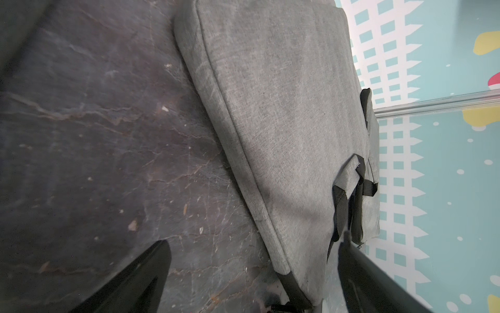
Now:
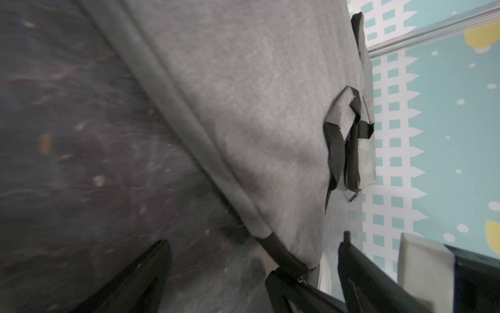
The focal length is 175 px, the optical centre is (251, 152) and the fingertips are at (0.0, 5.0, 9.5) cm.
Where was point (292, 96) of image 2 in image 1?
[313, 170]
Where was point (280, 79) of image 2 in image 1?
[306, 160]
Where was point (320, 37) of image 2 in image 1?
[334, 121]
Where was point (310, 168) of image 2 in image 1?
[320, 223]
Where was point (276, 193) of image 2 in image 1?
[296, 242]
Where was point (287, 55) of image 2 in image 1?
[311, 142]
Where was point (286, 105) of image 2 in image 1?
[308, 178]
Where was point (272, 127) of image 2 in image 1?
[299, 195]
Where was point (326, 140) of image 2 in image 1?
[334, 200]
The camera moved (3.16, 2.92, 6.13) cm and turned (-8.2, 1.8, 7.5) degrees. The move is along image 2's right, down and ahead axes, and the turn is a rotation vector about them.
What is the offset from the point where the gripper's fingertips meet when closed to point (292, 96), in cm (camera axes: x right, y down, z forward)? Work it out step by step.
Same point in image 1: (313, 170)
Lens distortion: small, but non-square pixels can throw off triangulation
Estimated depth ≈ 13.5 cm
Right of the camera ≈ 3.2 cm
Down from the camera ≈ -4.0 cm
Offset = (right, down, depth) − fingertips = (3.2, -4.0, 13.5) − (0.0, 5.0, 9.5) = (3.2, -9.0, 4.0) cm
Between the fingers? no
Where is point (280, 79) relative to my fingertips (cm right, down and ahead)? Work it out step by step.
Same point in image 1: (306, 160)
Lens distortion: small, but non-square pixels can throw off triangulation
Estimated depth ≈ 12.2 cm
Right of the camera ≈ 2.0 cm
Down from the camera ≈ -4.8 cm
Offset = (right, down, depth) − fingertips = (2.0, -4.8, 12.2) − (0.0, 5.0, 9.5) = (2.0, -9.8, 2.7) cm
Between the fingers? no
